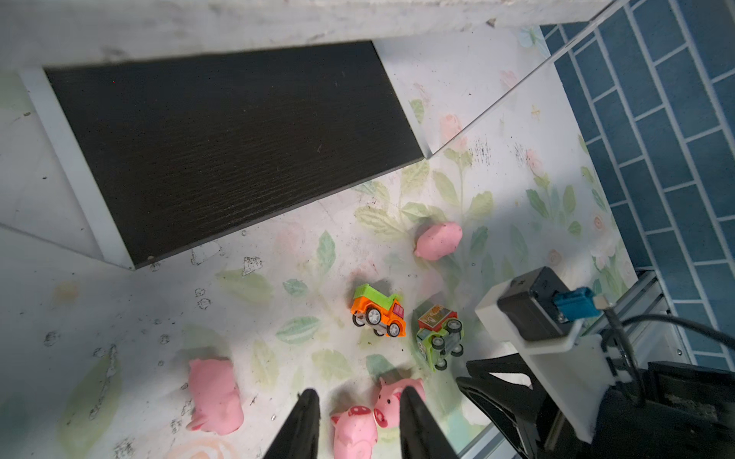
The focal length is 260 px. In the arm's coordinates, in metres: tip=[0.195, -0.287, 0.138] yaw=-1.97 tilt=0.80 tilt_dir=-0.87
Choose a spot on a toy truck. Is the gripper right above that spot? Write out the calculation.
Toy truck: at (376, 310)
Going straight down, the gripper lands at: (292, 347)
Gap right in the picture ≈ 0.059 m
Gap up in the picture ≈ 0.027 m
Picture right, in the arm's axes = (cos(yaw), sin(yaw)) = (cos(-1.97), sin(-1.97)) = (-0.389, -0.921)
Picture up, in the arm's axes = (-sin(yaw), cos(yaw)) = (0.921, -0.389)
Move = gap right × picture right + gap up × picture up = 0.059 × (-0.389, -0.921) + 0.027 × (0.921, -0.389) = (0.002, -0.065) m
New position = tip + move = (0.195, -0.287) + (0.002, -0.065) = (0.197, -0.352) m
Distance to move = √(0.002² + (-0.065)²) = 0.065 m
Lined up (within 0.02 m)? 0.065 ≥ 0.02, so no
